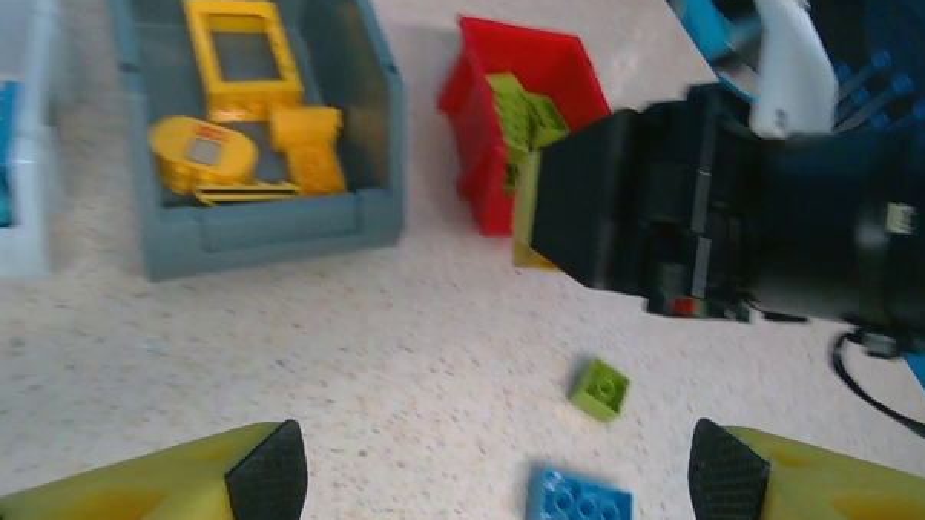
**How much more forward travel do the fingers need to be level with the blue brick at (571, 505), in centimeters?**
18.3

**How much more forward travel do the fingers need to be level with the small lime green brick at (602, 390), in centimeters?**
26.1

**What's the planar correction from the current tool axis to the blue brick at (571, 505), in centimeters? Use signs: + is right and up.**
[+4.5, -23.9]

**For alignment with the small lime green brick at (602, 390), would you move the gripper left or right?**
right

